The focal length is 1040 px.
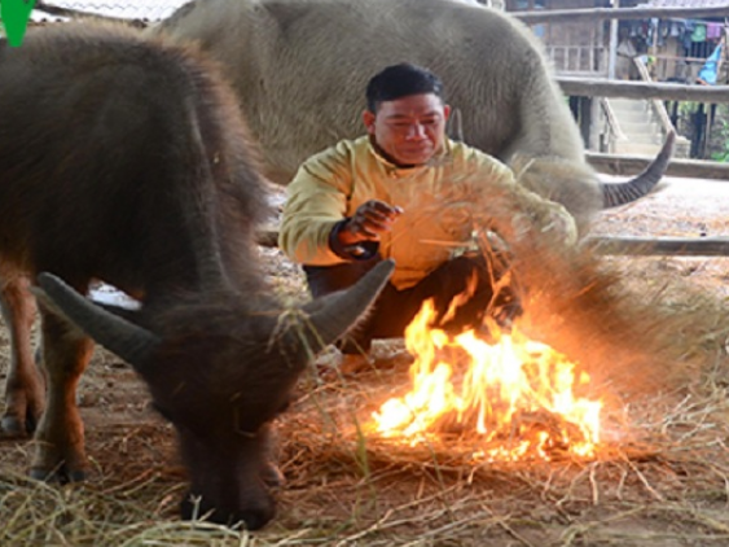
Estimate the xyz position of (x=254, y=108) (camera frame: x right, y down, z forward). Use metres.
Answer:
(-0.86, -1.30, 8.15)

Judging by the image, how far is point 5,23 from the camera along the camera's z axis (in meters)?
4.82

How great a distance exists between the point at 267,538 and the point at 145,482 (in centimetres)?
79

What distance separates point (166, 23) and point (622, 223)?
16.3ft

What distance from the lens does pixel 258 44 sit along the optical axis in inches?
322

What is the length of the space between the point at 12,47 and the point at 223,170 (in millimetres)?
1613

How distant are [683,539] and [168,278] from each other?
1815 mm

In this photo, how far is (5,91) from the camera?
4415mm

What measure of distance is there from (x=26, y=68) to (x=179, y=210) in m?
1.45

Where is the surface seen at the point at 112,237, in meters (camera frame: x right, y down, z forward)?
(-0.89, -0.13, 3.64)

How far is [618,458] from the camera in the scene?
4034 mm

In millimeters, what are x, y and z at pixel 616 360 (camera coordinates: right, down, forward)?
(1018, 353, 4262)

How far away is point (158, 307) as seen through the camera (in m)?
3.22

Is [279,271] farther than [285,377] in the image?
Yes

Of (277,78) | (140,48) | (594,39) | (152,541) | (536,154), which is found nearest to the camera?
(152,541)

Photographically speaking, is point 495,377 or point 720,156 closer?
point 495,377

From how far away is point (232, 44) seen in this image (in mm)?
8164

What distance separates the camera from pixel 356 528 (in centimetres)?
330

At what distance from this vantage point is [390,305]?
512 cm

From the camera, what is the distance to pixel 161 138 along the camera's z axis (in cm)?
369

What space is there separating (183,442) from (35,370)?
6.11ft

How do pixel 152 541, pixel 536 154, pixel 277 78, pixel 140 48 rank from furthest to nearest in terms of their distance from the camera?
pixel 277 78 > pixel 536 154 > pixel 140 48 > pixel 152 541
